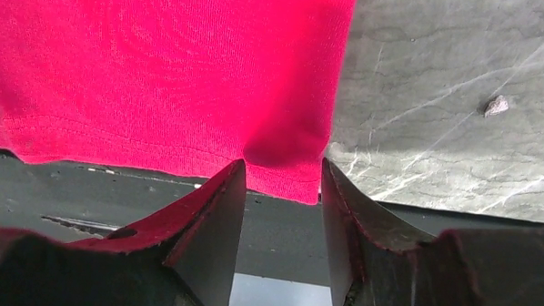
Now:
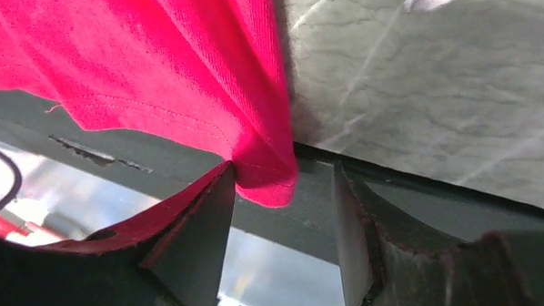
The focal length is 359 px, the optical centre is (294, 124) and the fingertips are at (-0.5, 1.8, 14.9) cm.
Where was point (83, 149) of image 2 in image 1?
[88, 225]
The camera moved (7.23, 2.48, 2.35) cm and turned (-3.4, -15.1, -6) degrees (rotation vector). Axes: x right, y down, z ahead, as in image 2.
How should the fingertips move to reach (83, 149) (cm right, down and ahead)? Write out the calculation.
Same point in image 1: (88, 225)
Lens distortion: small
With the camera's turn undone = (88, 225) rotated by (3.4, 15.1, 6) degrees = (194, 178)
Disparity in x = 194 - 83 = 111 px
Pixels from centre = 194 - 294 = -100 px
Depth = (focal length · move right - pixels from centre · move ahead) / disparity = (359 · 7.23 - (-100) · 2.35) / 111 = (2595.57 - (-235)) / 111 = 2830.57 / 111 = 25.5 cm
Right of the camera ≈ -15.2 cm
Down from the camera ≈ 1.8 cm
From the fingertips = (right, down, depth) - fingertips = (-15.2, 1.8, 25.5) - (-0.5, 1.8, 14.9) = (-14.7, 0.0, 10.6) cm
If I closed now, would that point be between the fingertips? no
